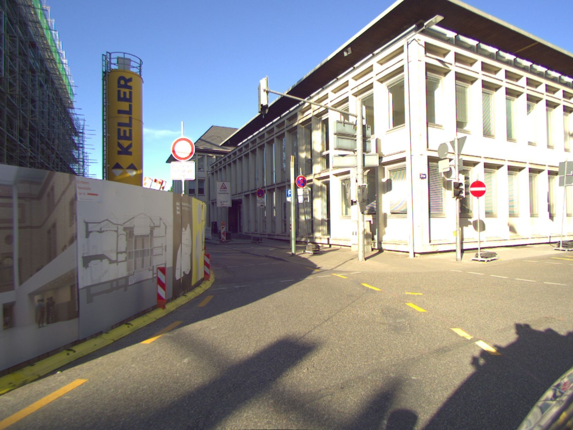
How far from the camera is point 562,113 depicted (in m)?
20.4

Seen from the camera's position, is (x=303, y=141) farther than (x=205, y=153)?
No

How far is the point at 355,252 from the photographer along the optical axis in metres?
16.2

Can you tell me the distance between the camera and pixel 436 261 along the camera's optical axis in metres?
12.8

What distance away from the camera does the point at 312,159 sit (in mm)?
21620

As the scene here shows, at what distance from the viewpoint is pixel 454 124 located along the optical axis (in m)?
17.7

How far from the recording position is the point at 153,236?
6042 mm

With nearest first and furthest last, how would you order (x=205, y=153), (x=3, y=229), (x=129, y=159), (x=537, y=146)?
(x=3, y=229), (x=537, y=146), (x=129, y=159), (x=205, y=153)

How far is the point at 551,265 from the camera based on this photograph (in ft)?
37.0

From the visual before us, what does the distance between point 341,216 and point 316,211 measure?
2359 mm

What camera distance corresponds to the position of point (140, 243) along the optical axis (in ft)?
18.5

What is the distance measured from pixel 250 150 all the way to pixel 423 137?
20070 millimetres

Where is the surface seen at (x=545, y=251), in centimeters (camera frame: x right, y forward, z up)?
(1096, 1540, -146)

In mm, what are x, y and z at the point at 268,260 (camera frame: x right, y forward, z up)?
(-764, 14650, -1799)

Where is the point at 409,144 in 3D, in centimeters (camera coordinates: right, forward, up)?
(491, 1428, 270)

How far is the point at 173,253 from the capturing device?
6748mm

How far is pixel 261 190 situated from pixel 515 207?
14.9 metres

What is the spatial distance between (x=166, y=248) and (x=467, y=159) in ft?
47.0

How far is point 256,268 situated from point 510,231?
12.9 m

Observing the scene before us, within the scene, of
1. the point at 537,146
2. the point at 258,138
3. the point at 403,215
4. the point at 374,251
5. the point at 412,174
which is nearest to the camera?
the point at 412,174

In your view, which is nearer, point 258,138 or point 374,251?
point 374,251

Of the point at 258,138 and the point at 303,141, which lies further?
the point at 258,138

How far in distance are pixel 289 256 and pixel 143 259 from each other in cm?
1021
